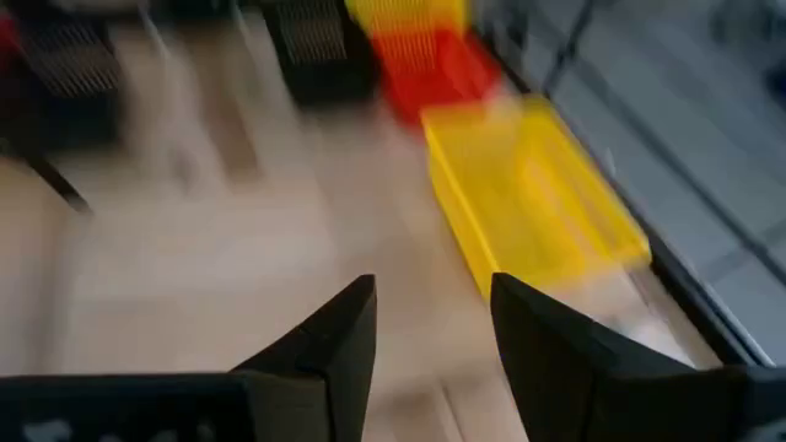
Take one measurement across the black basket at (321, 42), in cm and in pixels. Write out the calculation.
Physical span: about 11.2 cm
Edges: (279, 63), (365, 36)
Span in pixels = sqrt((365 - 279)^2 + (63 - 36)^2) = 90 px
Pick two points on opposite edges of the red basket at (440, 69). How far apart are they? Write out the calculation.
Physical span: about 13.5 cm
Edges: (383, 82), (491, 59)
Span in pixels = sqrt((491 - 383)^2 + (82 - 59)^2) = 110 px
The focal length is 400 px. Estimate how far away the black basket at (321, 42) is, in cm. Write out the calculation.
Distance = focal length * physical span / span in pixels = 400 * 11.2 / 90 = 49.8 cm
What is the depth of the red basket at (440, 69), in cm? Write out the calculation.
Distance = focal length * physical span / span in pixels = 400 * 13.5 / 110 = 49.1 cm
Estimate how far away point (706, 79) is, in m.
2.301
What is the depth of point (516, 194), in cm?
36.9
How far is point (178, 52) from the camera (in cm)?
50.3
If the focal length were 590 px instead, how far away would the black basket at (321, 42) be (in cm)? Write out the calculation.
Distance = focal length * physical span / span in pixels = 590 * 11.2 / 90 = 73.4 cm
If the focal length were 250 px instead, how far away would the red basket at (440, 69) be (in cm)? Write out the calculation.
Distance = focal length * physical span / span in pixels = 250 * 13.5 / 110 = 30.7 cm
